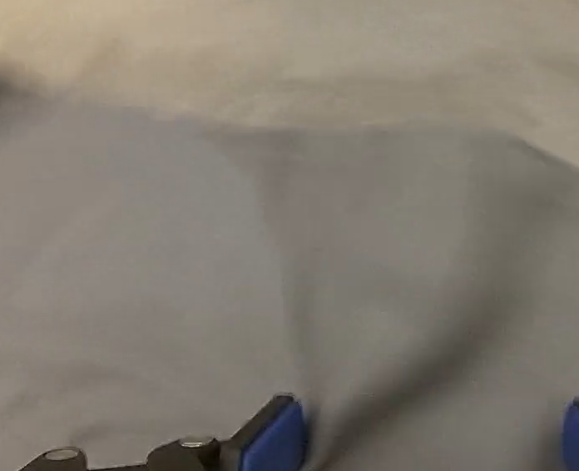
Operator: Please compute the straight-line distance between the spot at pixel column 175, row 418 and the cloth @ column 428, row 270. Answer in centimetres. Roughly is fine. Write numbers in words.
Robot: Ten centimetres
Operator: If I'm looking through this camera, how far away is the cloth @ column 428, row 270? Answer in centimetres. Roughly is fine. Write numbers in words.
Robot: Twenty-one centimetres
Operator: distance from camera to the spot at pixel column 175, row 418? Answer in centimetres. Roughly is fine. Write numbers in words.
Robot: Eighteen centimetres
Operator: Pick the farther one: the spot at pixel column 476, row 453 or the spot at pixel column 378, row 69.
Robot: The spot at pixel column 378, row 69
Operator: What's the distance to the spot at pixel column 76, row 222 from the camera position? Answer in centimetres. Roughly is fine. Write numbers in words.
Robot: Twenty-seven centimetres
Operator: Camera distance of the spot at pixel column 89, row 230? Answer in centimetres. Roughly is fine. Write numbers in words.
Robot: Twenty-six centimetres
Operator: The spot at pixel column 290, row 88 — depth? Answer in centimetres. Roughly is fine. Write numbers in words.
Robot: Thirty centimetres
